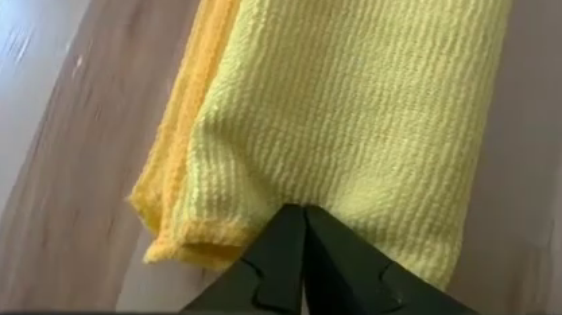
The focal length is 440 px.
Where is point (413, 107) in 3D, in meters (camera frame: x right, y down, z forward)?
(0.029, -0.011, 0.095)

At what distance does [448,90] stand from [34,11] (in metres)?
0.125

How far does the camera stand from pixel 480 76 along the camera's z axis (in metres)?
0.096

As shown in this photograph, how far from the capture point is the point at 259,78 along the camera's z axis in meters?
0.097

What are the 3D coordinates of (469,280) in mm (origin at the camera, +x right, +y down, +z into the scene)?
(44, 29, 103)

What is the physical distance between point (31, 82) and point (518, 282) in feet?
0.469

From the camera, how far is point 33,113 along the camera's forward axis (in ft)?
0.418

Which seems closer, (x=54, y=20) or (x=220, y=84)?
(x=220, y=84)

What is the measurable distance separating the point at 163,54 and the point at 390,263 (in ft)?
0.287

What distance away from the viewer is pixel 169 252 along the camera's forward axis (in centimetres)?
9.8

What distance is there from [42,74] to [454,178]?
0.119 m

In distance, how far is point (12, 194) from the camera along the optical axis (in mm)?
123

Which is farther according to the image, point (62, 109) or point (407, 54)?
point (62, 109)

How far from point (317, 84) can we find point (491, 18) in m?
0.041

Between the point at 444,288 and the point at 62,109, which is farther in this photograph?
the point at 62,109

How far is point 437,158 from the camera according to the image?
0.302ft

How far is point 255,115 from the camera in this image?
9.6cm

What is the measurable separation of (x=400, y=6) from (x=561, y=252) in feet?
0.222

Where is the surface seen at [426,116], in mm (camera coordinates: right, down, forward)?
(31, -9, 94)

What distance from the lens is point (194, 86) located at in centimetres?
10.6

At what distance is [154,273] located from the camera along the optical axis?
0.113m
